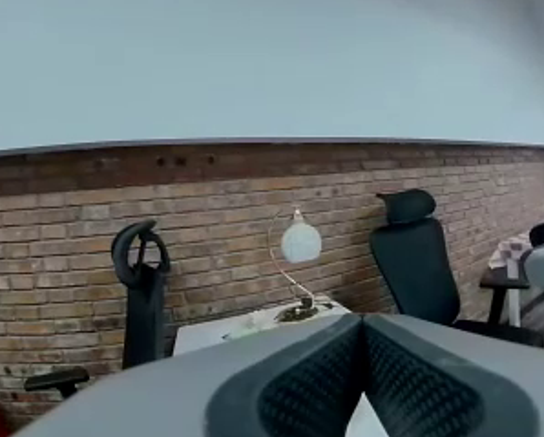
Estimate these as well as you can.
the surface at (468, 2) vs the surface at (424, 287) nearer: the surface at (424, 287)
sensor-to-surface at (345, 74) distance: 43 inches
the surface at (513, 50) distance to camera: 57 inches
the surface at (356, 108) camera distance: 44 inches
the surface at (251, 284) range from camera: 45 inches
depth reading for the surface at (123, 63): 36 inches
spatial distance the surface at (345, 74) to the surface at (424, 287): 40 inches
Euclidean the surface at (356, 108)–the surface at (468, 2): 60 inches
